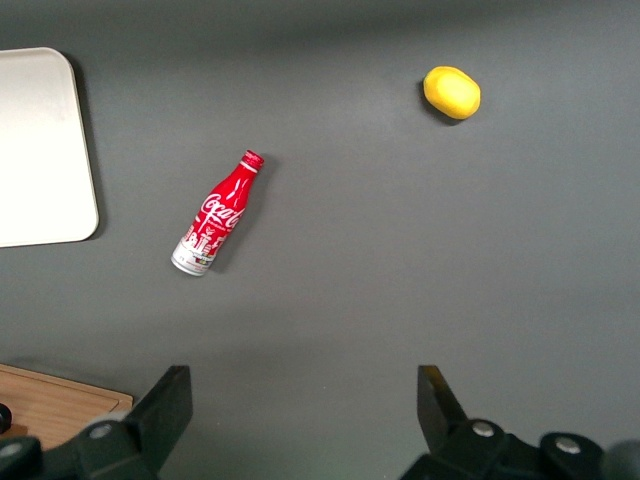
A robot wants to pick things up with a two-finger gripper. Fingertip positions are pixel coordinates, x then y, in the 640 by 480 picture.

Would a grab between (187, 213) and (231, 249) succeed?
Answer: Yes

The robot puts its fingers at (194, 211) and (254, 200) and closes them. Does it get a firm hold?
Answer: Yes

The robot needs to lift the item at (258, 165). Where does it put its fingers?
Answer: [[200, 198], [244, 225]]

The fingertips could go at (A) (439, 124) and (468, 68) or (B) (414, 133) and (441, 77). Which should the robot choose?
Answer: A

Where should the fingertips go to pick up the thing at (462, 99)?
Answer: [[434, 117], [464, 70]]

